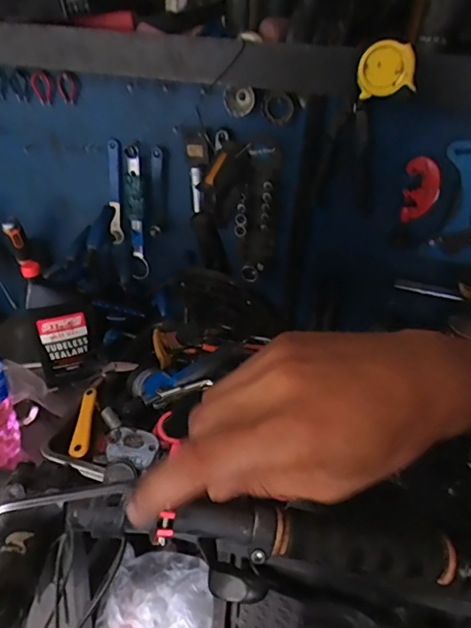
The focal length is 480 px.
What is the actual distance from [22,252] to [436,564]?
3.014 ft

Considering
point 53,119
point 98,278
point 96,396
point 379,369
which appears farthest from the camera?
point 98,278

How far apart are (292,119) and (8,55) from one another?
0.41 m

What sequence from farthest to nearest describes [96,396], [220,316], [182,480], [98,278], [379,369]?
[98,278]
[96,396]
[220,316]
[379,369]
[182,480]

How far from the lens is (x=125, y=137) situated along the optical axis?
871 mm

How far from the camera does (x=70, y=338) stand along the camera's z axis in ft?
2.98

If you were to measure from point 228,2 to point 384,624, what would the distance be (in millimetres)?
852

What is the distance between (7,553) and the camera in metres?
0.28

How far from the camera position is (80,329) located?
0.91 metres

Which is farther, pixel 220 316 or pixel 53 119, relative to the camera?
pixel 53 119

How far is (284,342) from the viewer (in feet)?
0.81

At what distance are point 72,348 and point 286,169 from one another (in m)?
0.52

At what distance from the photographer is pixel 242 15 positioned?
23.75 inches

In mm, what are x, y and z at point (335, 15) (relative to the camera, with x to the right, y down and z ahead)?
(119, -353, 571)

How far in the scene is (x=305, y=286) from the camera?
93.7cm

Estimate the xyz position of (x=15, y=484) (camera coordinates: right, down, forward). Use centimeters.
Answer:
(-13.8, 10.7, 30.3)

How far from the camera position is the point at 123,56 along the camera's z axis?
23.09 inches

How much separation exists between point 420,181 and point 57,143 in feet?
2.13

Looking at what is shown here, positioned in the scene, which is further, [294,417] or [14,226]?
[14,226]

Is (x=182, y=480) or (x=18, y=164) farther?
(x=18, y=164)

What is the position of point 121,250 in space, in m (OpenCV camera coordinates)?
(-0.214, -0.118, 0.903)

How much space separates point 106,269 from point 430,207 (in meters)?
0.59

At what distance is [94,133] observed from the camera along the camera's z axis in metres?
0.88
